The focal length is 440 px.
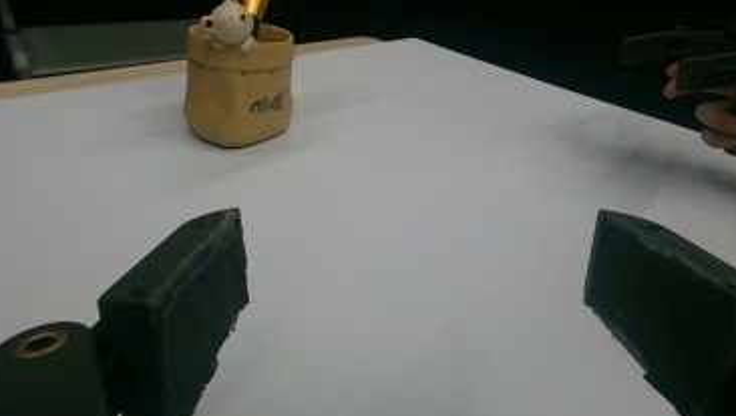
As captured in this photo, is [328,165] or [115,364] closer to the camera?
[115,364]

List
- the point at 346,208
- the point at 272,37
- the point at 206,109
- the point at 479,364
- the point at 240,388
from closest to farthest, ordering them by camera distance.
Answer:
1. the point at 240,388
2. the point at 479,364
3. the point at 346,208
4. the point at 206,109
5. the point at 272,37

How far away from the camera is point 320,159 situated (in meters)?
0.343

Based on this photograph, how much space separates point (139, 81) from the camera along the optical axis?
0.420m

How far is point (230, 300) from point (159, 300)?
0.95 inches

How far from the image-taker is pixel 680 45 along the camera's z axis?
0.376 m

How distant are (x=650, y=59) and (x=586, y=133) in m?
0.098

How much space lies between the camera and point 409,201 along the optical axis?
31.2cm

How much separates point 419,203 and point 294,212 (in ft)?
0.290

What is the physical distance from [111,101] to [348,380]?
0.328 metres

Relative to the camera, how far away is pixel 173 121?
36.2 cm

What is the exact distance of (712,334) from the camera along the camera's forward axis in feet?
0.219

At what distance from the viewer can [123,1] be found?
1.715 metres

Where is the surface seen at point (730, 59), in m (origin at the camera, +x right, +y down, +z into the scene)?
(0.261, -0.107, 0.304)

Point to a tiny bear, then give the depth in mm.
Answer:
[228,21], 281 mm

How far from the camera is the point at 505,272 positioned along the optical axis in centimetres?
26.2

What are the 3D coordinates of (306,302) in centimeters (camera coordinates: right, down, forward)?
(-3.1, 4.8, 22.1)

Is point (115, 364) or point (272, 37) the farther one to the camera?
point (272, 37)
